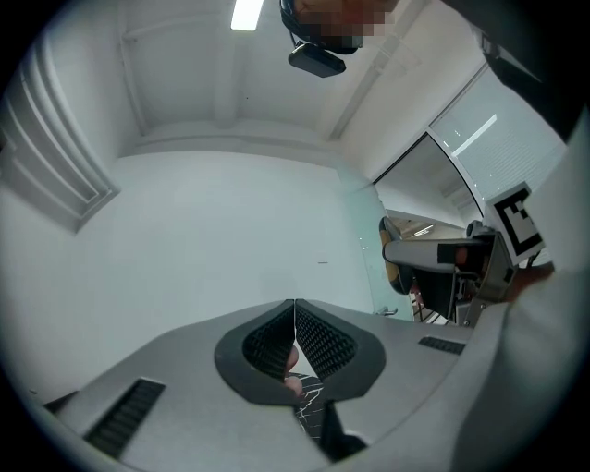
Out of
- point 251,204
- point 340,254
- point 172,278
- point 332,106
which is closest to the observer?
point 172,278

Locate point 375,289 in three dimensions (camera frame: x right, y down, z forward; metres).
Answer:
(0.735, 0.490, 1.123)

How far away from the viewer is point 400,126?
47.32 inches

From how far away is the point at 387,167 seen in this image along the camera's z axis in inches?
59.56

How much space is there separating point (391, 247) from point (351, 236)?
1.15 m

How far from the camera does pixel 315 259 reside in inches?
40.74

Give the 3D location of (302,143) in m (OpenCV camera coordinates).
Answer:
(0.105, -1.226, 1.642)

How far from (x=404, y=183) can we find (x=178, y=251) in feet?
10.62

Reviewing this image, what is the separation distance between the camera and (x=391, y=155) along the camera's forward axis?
1.41 m

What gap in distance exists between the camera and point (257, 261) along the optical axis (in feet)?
2.95

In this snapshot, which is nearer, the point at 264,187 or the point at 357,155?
the point at 264,187

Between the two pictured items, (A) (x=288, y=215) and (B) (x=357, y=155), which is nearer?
(A) (x=288, y=215)

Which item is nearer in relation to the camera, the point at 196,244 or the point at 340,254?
the point at 196,244

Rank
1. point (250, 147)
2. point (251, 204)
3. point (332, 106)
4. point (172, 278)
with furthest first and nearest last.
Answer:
point (332, 106)
point (250, 147)
point (251, 204)
point (172, 278)

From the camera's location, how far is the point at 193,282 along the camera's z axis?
2.384 feet

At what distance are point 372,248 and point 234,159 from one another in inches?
60.21

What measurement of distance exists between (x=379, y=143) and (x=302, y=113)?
114.1 centimetres

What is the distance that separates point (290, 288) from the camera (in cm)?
90.9

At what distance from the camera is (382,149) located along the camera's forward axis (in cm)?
150.5

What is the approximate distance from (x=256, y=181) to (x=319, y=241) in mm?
711

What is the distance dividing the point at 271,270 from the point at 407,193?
2649mm

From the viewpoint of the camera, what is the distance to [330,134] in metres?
1.91

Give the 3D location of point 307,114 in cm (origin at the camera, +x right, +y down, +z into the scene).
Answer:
(17.9, -171.7, 159.7)
